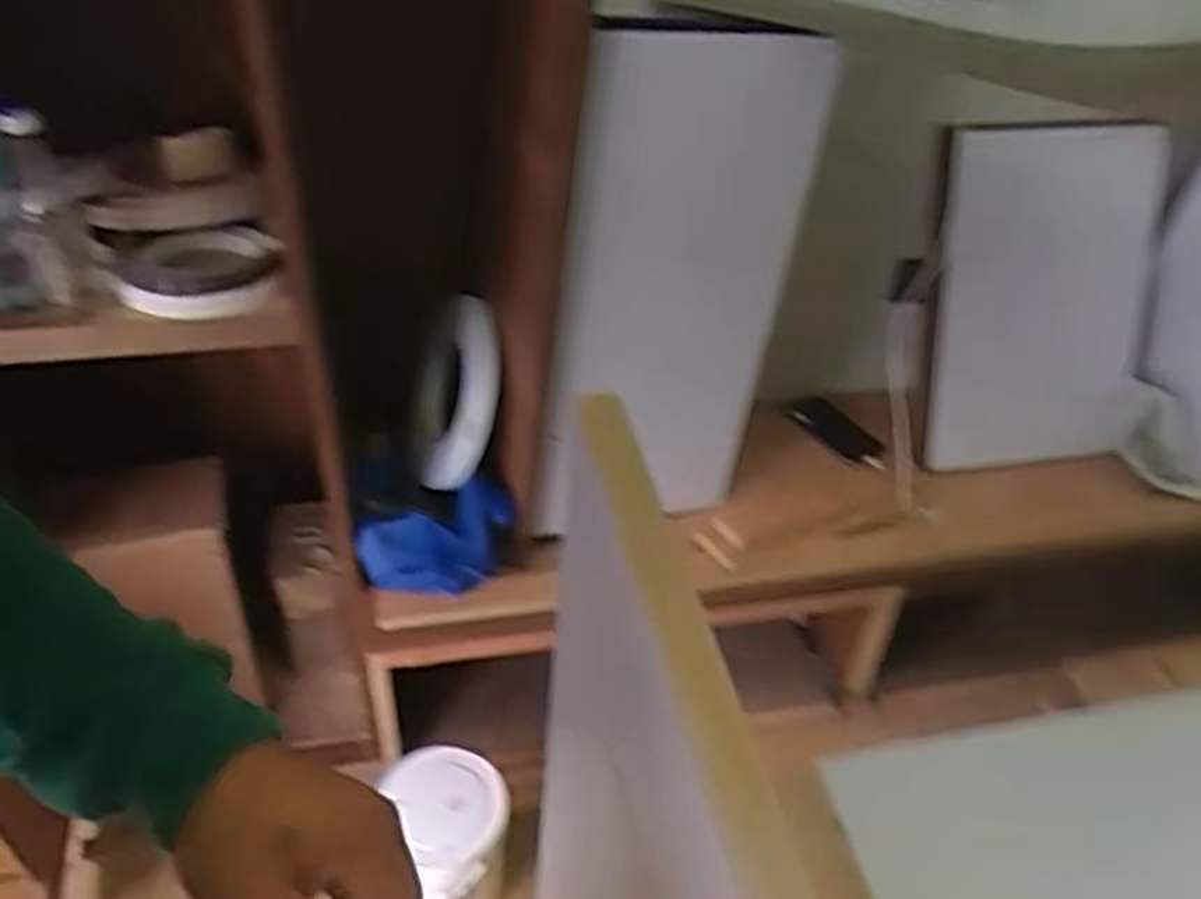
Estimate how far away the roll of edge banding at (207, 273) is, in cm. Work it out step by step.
Opposite edges: (112, 288), (283, 265)
True size ≈ 18.6 cm
Size in the image = √((283 - 112)² + (288 - 265)²) = 173 px
Focal length ≈ 970 px
Depth = focal length × true size / size in the image = 970 × 18.6 / 173 = 104.3 cm
